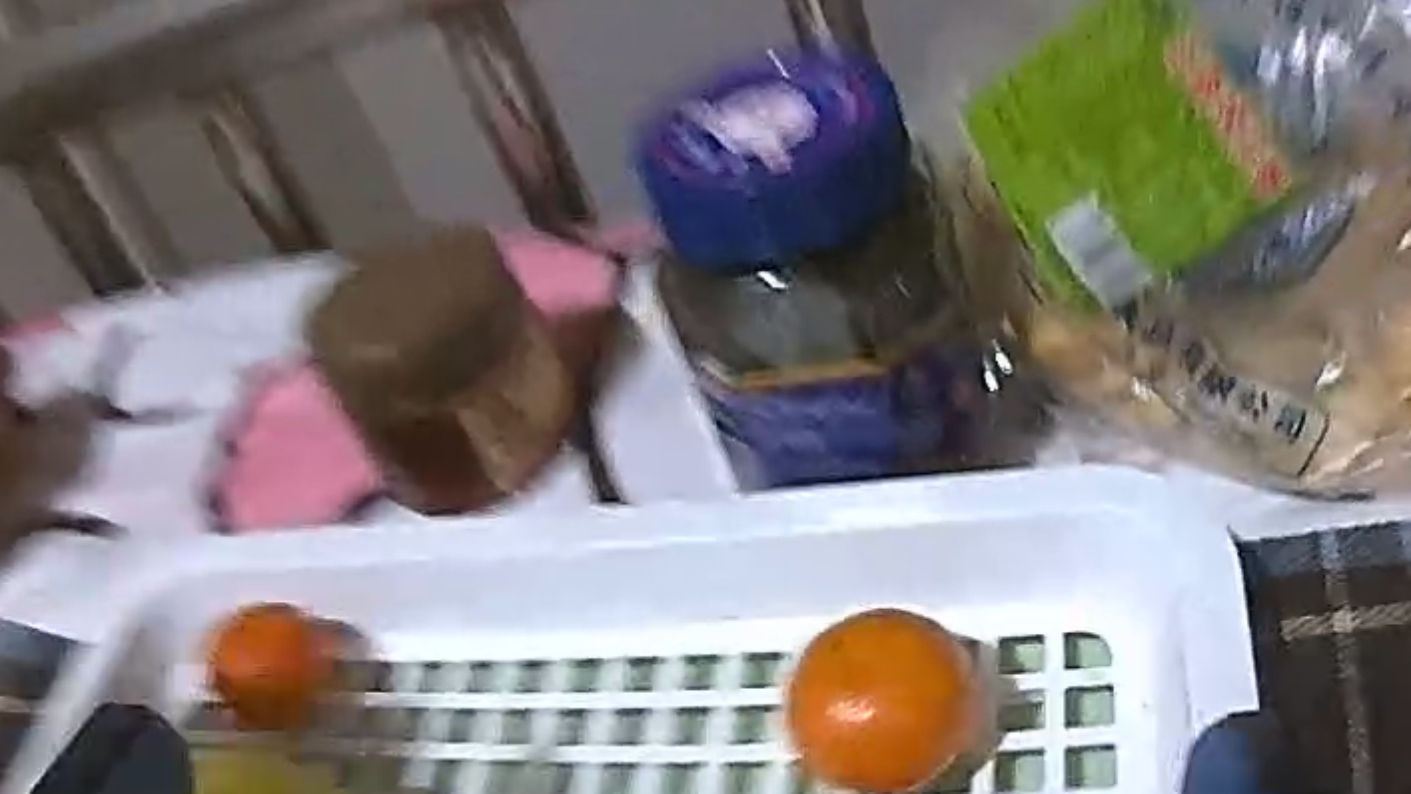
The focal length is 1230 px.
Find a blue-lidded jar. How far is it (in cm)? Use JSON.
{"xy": [811, 292], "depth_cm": 27.0}
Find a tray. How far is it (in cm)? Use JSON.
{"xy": [557, 743], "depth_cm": 29.3}
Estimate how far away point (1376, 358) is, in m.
0.27
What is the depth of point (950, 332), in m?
0.28
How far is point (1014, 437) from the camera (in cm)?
33.2
